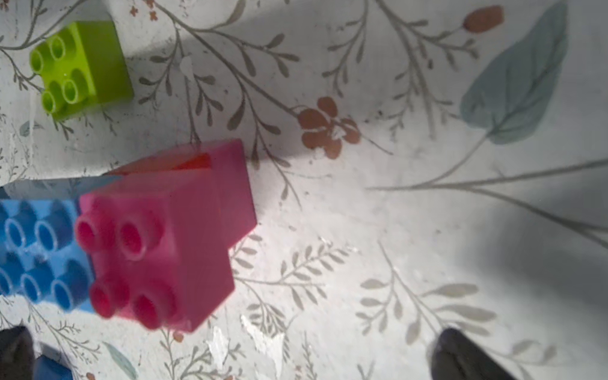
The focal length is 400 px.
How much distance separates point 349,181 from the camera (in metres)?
0.132

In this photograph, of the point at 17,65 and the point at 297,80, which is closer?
the point at 297,80

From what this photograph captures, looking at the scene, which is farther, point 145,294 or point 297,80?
point 297,80

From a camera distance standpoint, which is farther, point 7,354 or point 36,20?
point 36,20

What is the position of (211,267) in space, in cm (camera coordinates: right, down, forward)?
(-2.4, 1.8, 10.3)

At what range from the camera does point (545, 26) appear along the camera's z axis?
0.099 meters

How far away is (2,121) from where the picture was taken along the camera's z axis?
206mm

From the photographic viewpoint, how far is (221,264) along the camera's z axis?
0.352 ft

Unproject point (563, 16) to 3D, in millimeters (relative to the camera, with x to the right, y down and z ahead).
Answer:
(58, -37, 97)

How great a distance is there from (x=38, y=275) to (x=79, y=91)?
2.52 inches

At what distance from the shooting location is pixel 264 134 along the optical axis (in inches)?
5.45

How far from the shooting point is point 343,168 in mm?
131

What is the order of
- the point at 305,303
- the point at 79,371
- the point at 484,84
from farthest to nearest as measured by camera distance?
the point at 79,371 → the point at 305,303 → the point at 484,84

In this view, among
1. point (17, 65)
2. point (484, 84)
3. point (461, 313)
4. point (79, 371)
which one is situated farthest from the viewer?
point (79, 371)

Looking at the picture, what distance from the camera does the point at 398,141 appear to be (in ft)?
0.398

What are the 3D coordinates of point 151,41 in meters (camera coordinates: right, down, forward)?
(-0.061, -0.055, 0.146)

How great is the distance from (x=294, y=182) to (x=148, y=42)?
7.8 centimetres

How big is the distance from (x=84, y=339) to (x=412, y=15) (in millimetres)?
229

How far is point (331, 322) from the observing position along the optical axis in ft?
0.494

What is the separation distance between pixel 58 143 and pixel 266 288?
12.8cm

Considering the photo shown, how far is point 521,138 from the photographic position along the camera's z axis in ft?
0.359

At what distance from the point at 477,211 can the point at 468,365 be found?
1.53 inches

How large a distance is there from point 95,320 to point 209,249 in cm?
15.3
